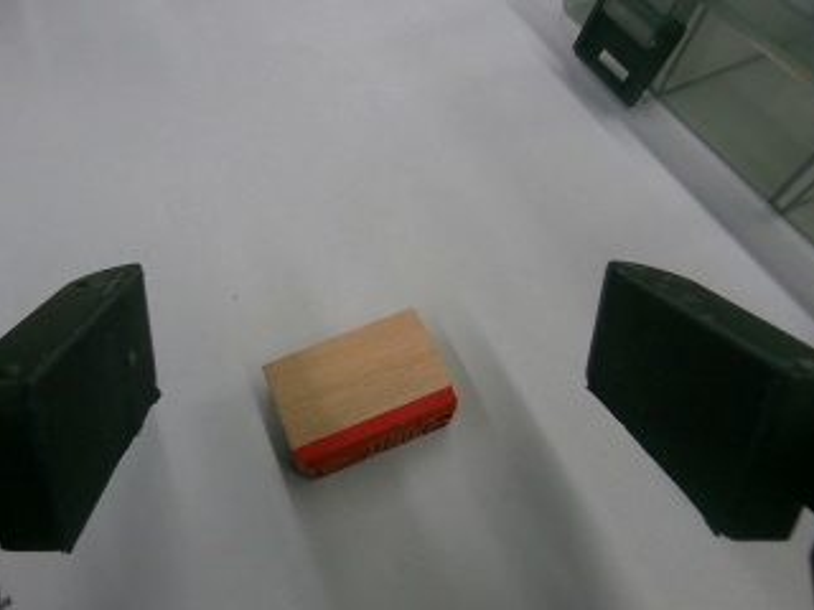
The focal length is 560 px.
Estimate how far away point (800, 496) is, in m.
0.065
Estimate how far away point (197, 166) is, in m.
0.165
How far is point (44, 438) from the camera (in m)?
0.064
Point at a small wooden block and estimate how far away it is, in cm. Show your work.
Position in the image: (362, 387)
Edge pixels: (283, 423), (440, 364)
Apparent span = sqrt((440 - 283)**2 + (423 - 364)**2) = 168 px
Actual span ~ 3.4 cm
Distance from the camera = focal length * actual span / apparent span = 560 * 3.4 / 168 = 11.3 cm
